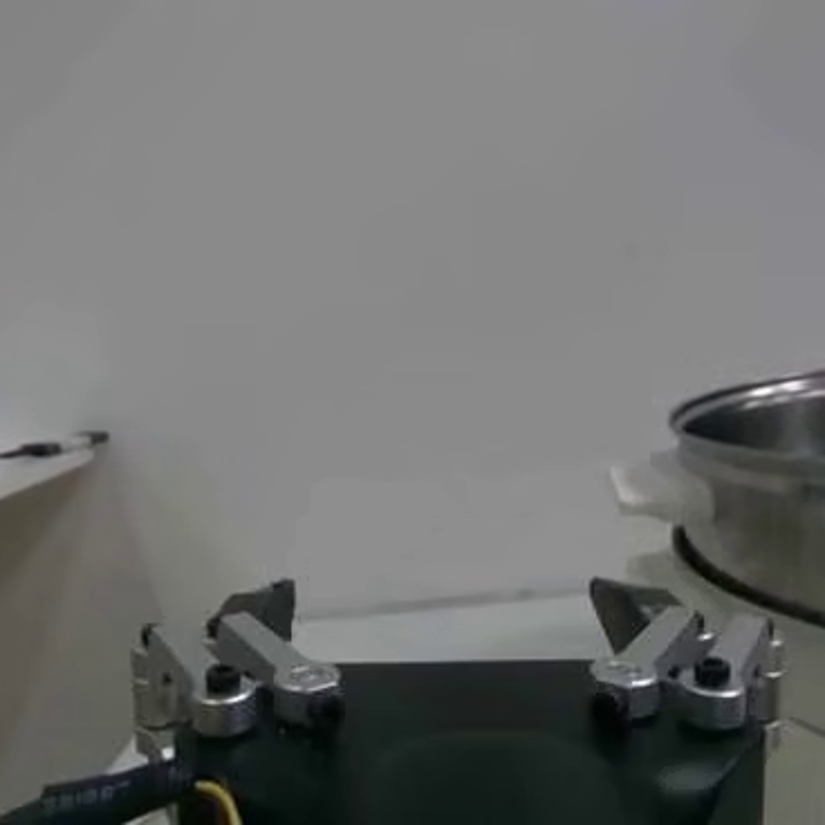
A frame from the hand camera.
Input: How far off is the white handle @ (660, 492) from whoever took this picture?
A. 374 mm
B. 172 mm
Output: A.
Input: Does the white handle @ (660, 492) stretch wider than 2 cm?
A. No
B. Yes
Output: B.
